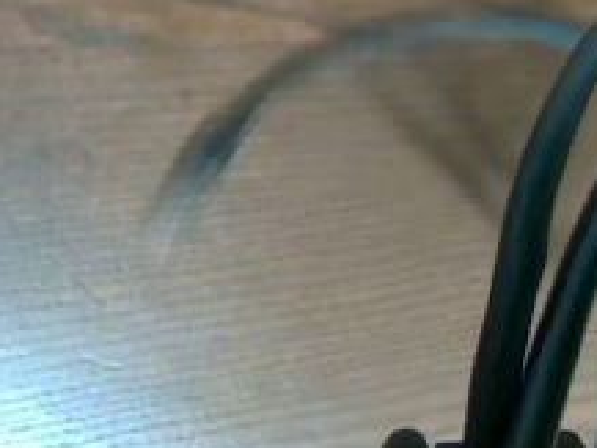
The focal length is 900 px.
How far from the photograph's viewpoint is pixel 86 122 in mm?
306

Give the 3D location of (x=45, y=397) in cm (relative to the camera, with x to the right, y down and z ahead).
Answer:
(-7.8, 5.5, 31.1)

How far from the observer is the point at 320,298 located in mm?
340

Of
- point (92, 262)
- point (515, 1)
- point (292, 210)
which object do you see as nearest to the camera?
point (92, 262)

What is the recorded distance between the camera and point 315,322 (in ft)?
1.117

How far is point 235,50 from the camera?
319mm

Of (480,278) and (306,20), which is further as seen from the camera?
(480,278)

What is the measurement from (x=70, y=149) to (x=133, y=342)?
67 millimetres

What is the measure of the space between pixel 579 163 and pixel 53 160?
20.8 cm

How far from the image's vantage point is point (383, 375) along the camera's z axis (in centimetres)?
35.3

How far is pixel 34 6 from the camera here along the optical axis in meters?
0.297

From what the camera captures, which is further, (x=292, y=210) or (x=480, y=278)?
(x=480, y=278)

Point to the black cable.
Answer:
[548,193]

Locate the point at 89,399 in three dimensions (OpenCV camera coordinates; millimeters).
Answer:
(-65, 57, 316)

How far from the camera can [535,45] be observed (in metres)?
0.362

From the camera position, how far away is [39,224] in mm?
305

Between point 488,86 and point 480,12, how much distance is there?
3.0cm
